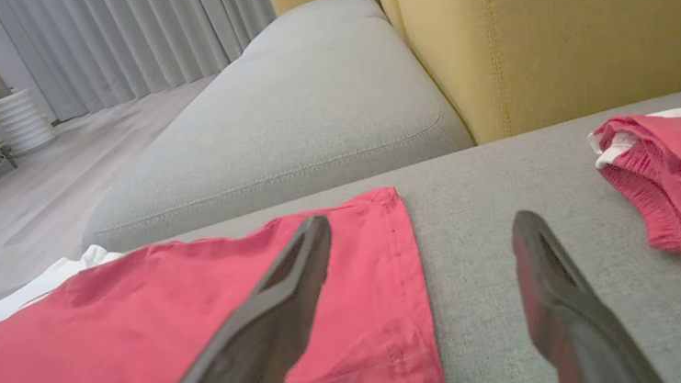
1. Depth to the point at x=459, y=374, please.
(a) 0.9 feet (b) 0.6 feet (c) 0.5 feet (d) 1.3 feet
b
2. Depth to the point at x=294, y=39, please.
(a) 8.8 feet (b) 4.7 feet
b
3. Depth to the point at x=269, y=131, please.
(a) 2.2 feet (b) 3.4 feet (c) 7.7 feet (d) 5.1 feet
a
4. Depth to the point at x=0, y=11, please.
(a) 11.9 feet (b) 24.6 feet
a
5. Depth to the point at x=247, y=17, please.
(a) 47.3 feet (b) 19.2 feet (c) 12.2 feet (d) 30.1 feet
c
